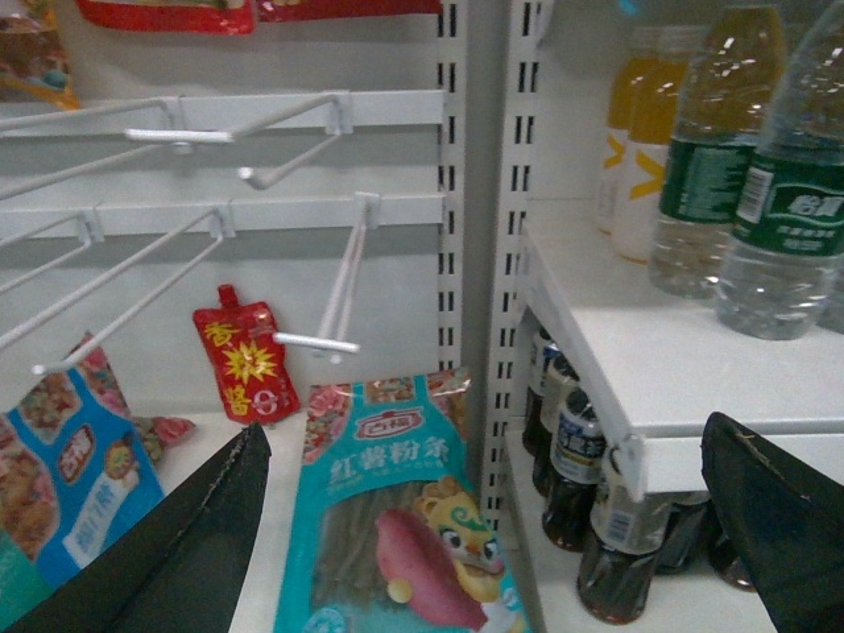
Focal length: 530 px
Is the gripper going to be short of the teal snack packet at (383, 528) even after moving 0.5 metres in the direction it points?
no
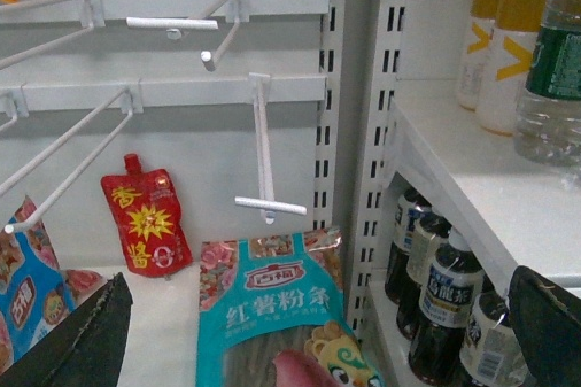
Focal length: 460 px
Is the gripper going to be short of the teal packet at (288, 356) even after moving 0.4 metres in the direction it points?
no
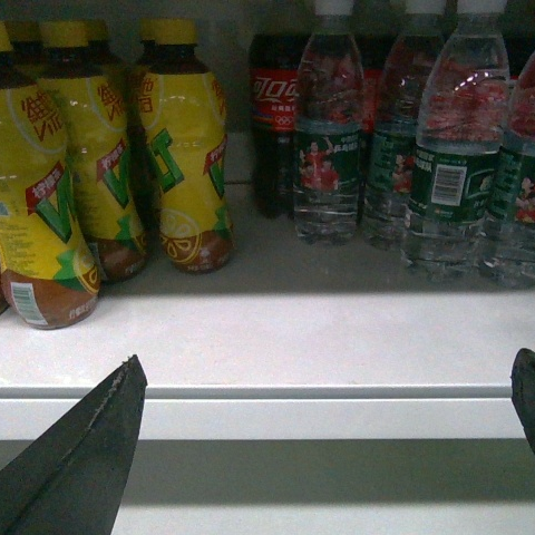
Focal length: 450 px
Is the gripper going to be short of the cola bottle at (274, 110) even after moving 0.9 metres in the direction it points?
no
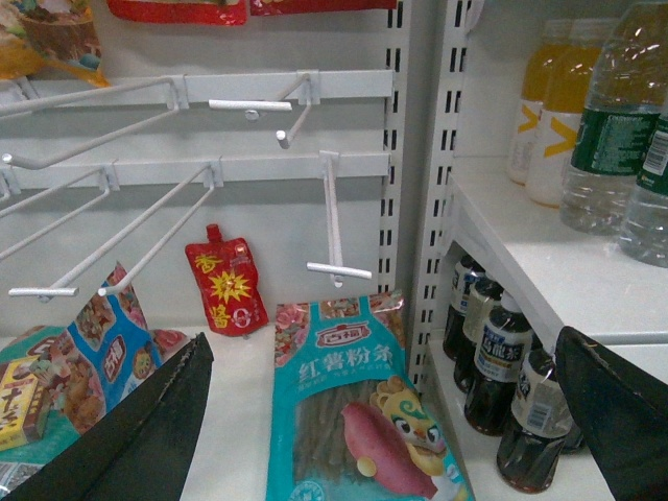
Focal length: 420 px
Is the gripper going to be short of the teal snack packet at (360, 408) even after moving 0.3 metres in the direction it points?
no
